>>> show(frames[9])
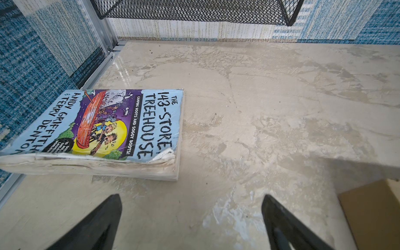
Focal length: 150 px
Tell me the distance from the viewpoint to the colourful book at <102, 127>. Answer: ~6.9in
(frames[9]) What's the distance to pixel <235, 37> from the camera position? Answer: ~15.0in
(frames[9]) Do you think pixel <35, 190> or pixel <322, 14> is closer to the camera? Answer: pixel <35, 190>
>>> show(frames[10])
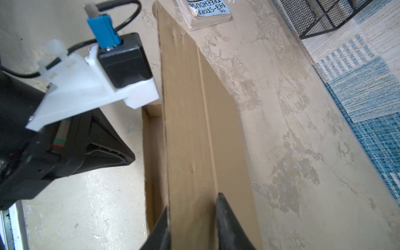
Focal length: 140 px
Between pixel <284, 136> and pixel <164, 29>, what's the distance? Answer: ~13.7in
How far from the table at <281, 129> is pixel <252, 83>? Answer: ~5.1in
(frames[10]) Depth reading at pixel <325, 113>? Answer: ~15.1in
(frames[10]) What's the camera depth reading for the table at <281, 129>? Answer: ~13.5in
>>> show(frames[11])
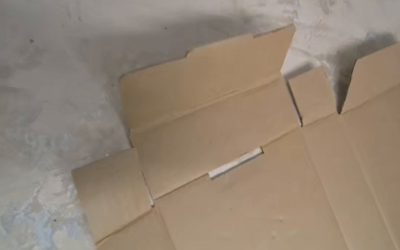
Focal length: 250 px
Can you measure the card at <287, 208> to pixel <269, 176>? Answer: ~1.3in
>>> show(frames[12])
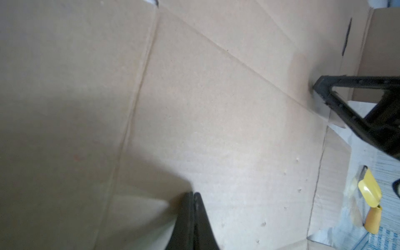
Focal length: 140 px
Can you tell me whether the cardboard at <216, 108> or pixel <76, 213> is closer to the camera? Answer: pixel <76, 213>
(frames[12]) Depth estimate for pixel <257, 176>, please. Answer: ~5.1in
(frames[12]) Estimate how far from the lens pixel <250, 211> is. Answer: ~5.0in
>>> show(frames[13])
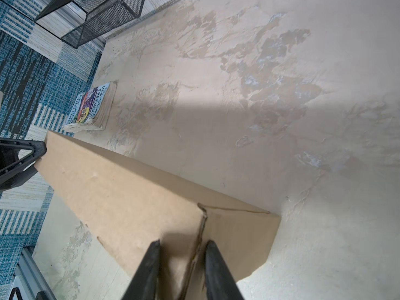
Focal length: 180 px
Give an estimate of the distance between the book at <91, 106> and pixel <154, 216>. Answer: ~20.1in
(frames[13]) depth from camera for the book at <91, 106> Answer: ~19.6in
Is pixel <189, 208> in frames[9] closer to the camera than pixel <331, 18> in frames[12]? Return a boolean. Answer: true
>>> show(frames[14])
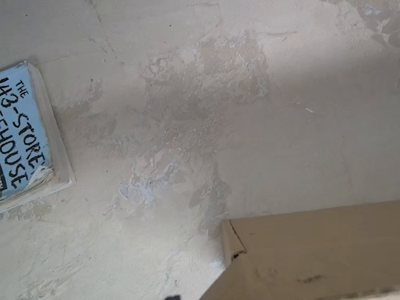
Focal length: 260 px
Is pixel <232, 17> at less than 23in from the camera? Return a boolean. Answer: true
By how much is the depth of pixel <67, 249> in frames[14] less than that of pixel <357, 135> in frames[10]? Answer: 5.0in
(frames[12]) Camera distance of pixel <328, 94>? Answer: ~6.1in
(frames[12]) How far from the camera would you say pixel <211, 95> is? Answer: ~3.9in
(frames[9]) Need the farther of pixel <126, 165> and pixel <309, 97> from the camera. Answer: pixel <309, 97>
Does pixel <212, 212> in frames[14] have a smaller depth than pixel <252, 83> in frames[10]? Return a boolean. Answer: true
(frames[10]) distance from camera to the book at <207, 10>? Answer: ~14.2in
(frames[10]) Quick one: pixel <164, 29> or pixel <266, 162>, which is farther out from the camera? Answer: pixel <266, 162>
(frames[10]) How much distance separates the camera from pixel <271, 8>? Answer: ~18.1in
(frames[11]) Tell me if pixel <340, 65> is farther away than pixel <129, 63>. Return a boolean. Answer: true
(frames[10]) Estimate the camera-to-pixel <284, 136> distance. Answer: ~13.3in
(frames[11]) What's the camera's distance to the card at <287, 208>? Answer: ~9.0in
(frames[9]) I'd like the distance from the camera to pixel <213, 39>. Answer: ~15.0in
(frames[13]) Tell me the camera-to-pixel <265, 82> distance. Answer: ~10.6in
